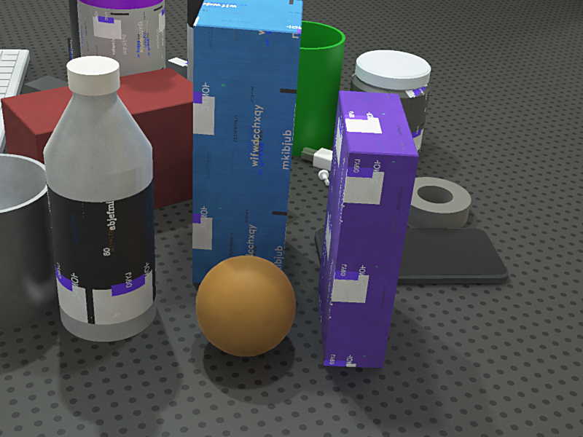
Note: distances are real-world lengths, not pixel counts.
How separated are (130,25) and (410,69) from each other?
0.860 ft

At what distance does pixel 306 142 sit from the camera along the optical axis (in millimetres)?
787

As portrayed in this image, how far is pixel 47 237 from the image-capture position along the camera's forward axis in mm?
542

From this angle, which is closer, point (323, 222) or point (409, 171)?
point (409, 171)

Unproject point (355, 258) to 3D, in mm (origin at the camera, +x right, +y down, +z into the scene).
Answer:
(39, 25, 488)

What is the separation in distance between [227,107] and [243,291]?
0.403 feet

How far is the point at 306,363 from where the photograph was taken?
1.756 feet

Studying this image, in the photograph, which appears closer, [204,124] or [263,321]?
[263,321]

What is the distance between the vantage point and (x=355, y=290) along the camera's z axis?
19.73 inches

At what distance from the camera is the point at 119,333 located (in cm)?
54.0

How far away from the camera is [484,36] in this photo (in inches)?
45.57

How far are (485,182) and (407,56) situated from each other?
146 millimetres

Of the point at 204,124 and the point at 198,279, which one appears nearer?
the point at 204,124

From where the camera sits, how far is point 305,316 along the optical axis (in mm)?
578

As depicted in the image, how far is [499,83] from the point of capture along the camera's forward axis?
1002 millimetres

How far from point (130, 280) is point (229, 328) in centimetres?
7.5

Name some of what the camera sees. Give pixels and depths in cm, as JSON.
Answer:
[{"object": "bottle", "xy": [101, 208], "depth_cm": 48.5}]

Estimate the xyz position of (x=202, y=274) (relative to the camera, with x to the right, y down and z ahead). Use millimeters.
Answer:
(-67, 42, 598)
